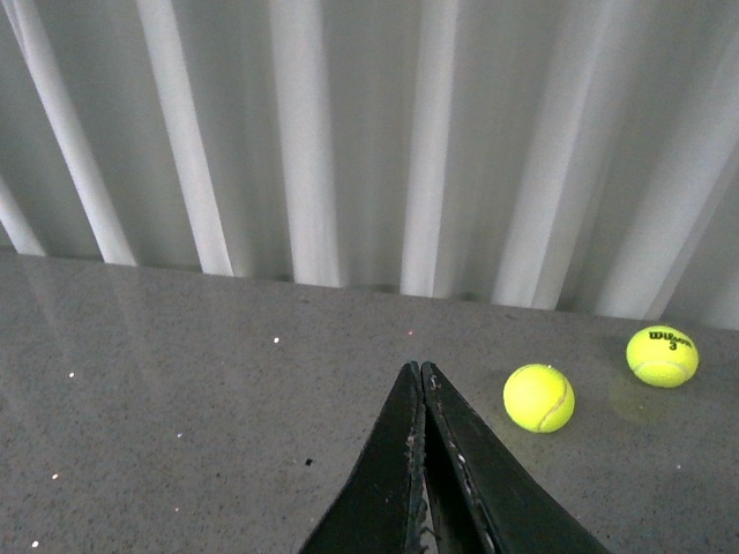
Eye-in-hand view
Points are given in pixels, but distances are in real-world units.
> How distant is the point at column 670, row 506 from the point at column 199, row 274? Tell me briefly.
~64.3 cm
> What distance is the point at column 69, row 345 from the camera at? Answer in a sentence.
The camera is 56.4 cm from the point at column 69, row 345.
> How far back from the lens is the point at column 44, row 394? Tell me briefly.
49.9 cm or so.
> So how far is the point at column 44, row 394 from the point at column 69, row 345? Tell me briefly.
Estimated: 8.1 cm.
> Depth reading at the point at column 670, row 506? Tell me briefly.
Looks like 40.6 cm.
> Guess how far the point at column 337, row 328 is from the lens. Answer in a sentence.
I'd say 60.2 cm.
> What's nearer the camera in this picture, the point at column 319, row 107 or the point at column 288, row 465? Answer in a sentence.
It looks like the point at column 288, row 465 is nearer.
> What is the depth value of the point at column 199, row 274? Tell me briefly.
About 70.5 cm from the camera.
